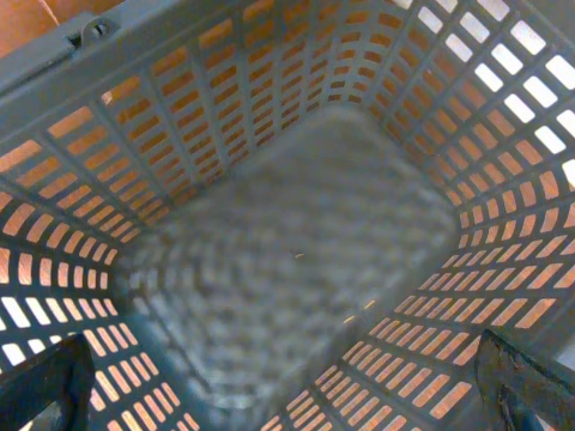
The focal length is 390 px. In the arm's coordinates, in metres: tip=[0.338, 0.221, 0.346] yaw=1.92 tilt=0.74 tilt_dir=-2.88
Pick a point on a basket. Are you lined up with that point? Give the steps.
Basket: pixel (268, 189)
Going straight down, the gripper lands at: (263, 334)
Gap right in the image ≈ 0.003 m
Gap up in the image ≈ 0.161 m
Image right, in the arm's axes = (cos(yaw), sin(yaw)) = (cos(1.92), sin(1.92)) = (-0.342, 0.940)
Image up, in the arm's axes = (-sin(yaw), cos(yaw)) = (-0.940, -0.342)
Move = gap right × image right + gap up × image up = 0.003 × (-0.342, 0.940) + 0.161 × (-0.940, -0.342) = (-0.152, -0.052) m
Target = tip + move = (0.338, 0.221) + (-0.152, -0.052) = (0.186, 0.169) m
Distance to move = √((-0.152)² + (-0.052)²) = 0.161 m
Lined up (within 0.02 m)? 0.161 ≥ 0.02, so no
